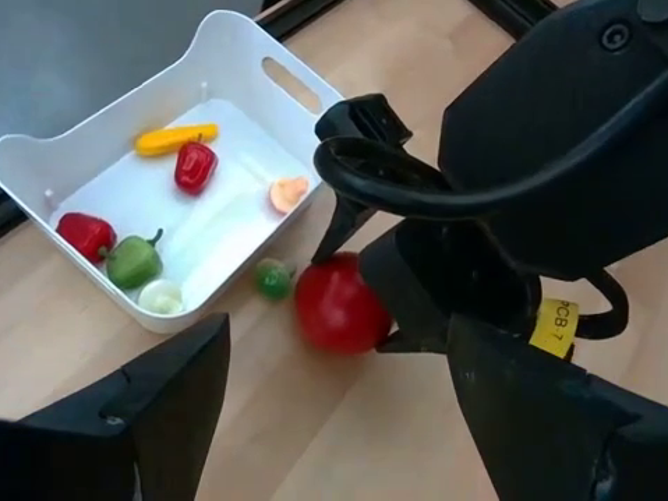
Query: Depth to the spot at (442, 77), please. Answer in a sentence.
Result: From the viewpoint of this photo, the spot at (442, 77) is 47.9 cm away.
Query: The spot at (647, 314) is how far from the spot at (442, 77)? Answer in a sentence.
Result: distance from the spot at (442, 77) to the spot at (647, 314) is roughly 30.3 cm
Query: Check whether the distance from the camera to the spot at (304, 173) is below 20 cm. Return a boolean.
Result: false
